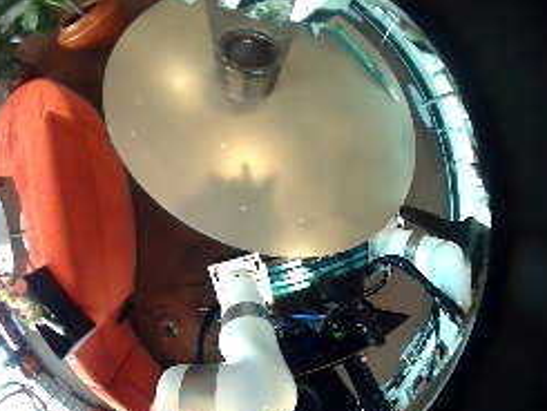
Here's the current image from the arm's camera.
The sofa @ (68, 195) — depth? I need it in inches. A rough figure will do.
12 in.
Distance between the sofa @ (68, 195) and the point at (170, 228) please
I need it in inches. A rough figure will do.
24 in.
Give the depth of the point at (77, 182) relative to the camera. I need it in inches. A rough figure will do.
14 in.
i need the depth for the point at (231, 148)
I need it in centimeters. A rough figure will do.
31 cm.
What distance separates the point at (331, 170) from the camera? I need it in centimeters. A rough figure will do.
37 cm.
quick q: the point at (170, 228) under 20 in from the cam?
No.
